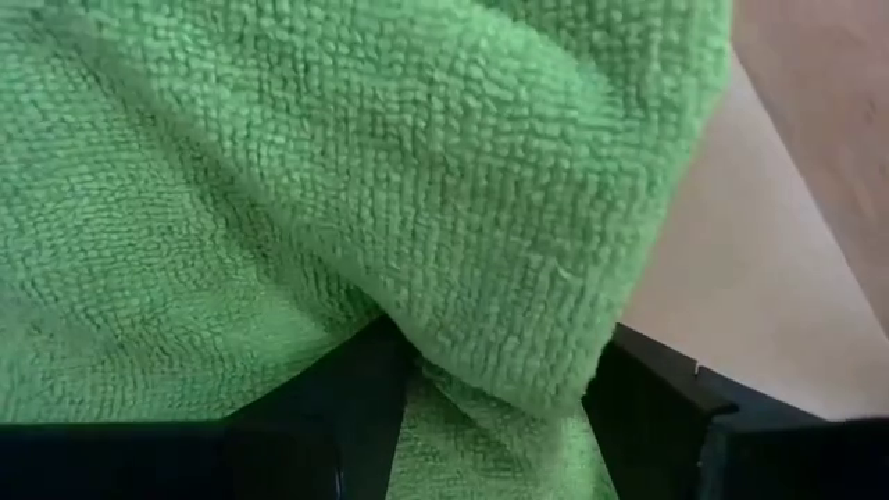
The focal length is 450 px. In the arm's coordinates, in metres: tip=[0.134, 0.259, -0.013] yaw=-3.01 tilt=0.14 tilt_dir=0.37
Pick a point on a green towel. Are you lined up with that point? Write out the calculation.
Green towel: pixel (295, 165)
Spot straight below the gripper: (496, 327)
Error right in the picture: about -0.033 m
Error up in the picture: about 0.044 m
Picture right, in the arm's axes = (cos(yaw), sin(yaw)) = (cos(-3.01), sin(-3.01)) = (-0.991, -0.131)
Picture up, in the arm's axes = (-sin(yaw), cos(yaw)) = (0.131, -0.991)
Move = error right * picture right + error up * picture up = -0.033 * (-0.991, -0.131) + 0.044 * (0.131, -0.991) = (0.038, -0.039) m
Target = tip + move = (0.134, 0.259) + (0.038, -0.039) = (0.172, 0.220) m
Length of the move = sqrt(0.038^2 + (-0.039)^2) = 0.054 m
Lined up (within 0.02 m)? 0.054 >= 0.02, so no
